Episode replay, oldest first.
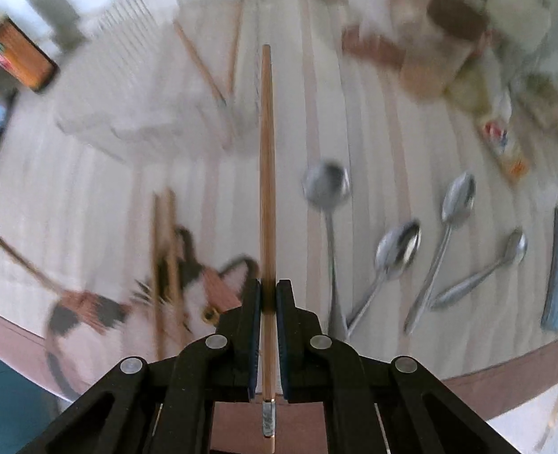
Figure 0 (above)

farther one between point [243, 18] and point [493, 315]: Point [243, 18].
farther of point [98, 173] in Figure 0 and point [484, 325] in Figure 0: Point [98, 173] in Figure 0.
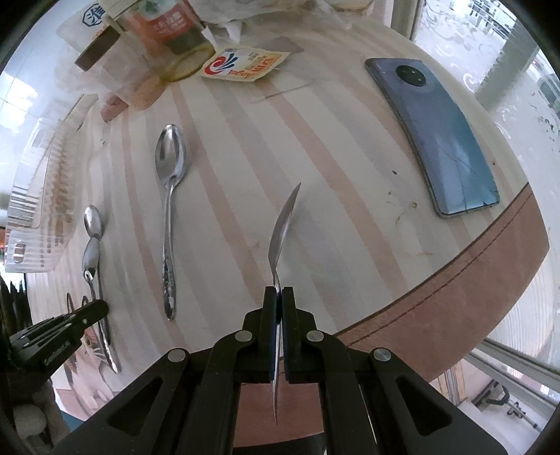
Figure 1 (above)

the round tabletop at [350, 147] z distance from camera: 138 mm.
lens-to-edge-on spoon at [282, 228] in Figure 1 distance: 134 mm.
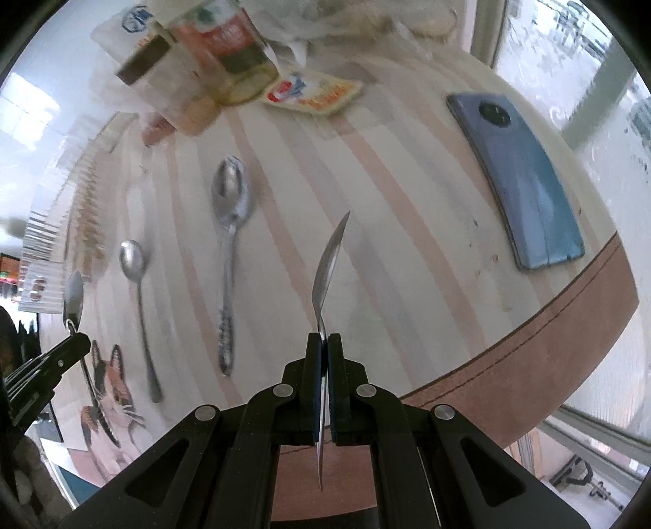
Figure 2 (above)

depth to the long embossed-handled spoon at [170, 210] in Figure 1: 162 mm.
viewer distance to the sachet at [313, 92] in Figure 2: 178 mm.
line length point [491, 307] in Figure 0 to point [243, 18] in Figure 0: 472 mm.
